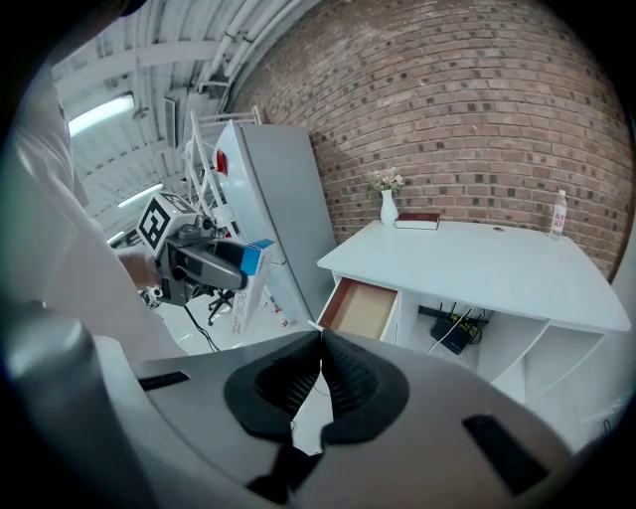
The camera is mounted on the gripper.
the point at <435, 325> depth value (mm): 924
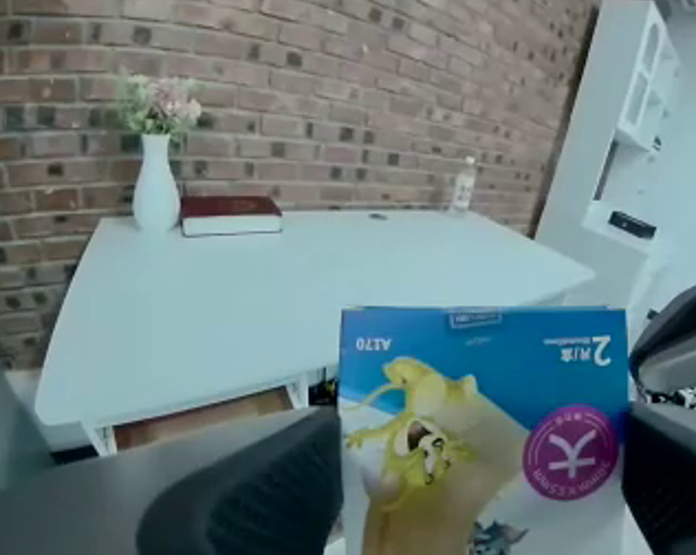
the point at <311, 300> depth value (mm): 639
